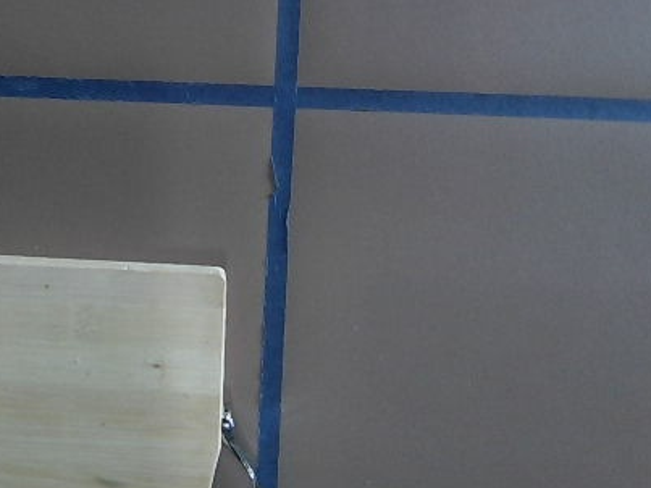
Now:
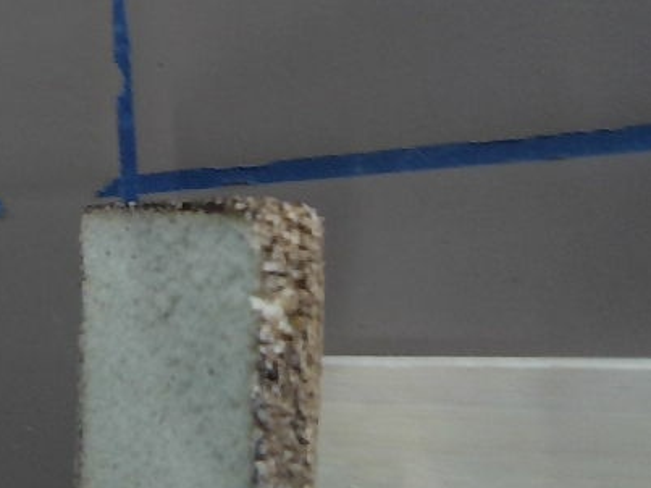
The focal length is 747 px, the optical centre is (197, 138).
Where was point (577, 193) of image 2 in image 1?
out of view
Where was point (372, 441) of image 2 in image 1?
out of view
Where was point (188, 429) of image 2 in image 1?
out of view
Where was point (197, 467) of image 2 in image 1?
out of view
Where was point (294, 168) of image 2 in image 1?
out of view
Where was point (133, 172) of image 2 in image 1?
out of view
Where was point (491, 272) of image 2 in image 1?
out of view
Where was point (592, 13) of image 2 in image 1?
out of view
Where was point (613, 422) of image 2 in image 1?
out of view
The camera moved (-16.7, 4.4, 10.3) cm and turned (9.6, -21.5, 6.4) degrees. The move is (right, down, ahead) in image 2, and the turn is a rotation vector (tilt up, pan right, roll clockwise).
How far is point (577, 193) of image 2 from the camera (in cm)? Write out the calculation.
Match in image 1: out of view, so can't triangulate
Depth ≈ 28.6 cm
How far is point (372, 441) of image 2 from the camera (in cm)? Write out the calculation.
Match in image 1: out of view, so can't triangulate
Depth ≈ 29.4 cm
